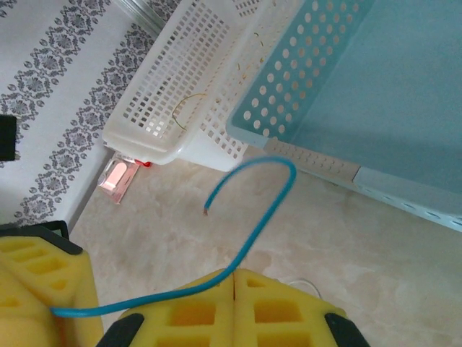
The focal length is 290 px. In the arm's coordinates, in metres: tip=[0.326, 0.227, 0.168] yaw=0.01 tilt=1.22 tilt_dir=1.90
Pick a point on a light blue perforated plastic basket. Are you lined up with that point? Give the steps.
Light blue perforated plastic basket: at (358, 84)
Spot straight below the gripper: (381, 336)
Error right in the picture ~ 0.051 m, ignoring height (the point only appears left of the landing spot because of the viewpoint)
Error up in the picture ~ 0.222 m
Picture right, in the arm's axes = (cos(yaw), sin(yaw)) = (cos(0.01), sin(0.01)) = (1.000, 0.010)
Picture up, in the arm's axes = (-sin(yaw), cos(yaw)) = (-0.010, 1.000)
Move = error right * picture right + error up * picture up = 0.051 * (1.000, 0.010) + 0.222 * (-0.010, 1.000) = (0.049, 0.223) m
Goal = tip + move = (0.326, 0.227) + (0.049, 0.223) = (0.375, 0.450) m
Length of the move = sqrt(0.049**2 + 0.223**2) = 0.228 m
Lined up (within 0.02 m)? 0.228 >= 0.02, so no
